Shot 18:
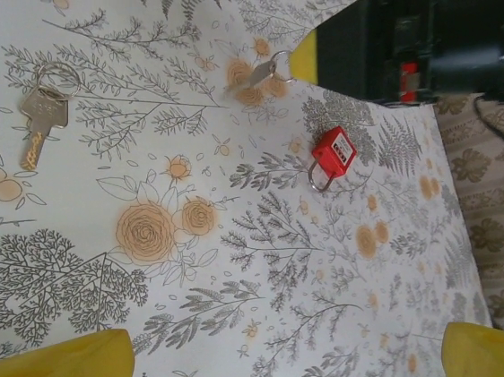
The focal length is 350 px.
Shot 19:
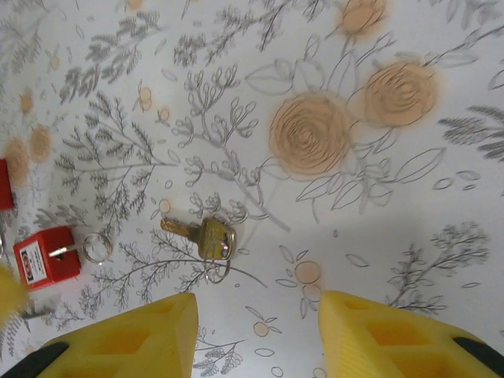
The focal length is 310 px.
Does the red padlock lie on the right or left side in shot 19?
left

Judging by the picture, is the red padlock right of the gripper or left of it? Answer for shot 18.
right

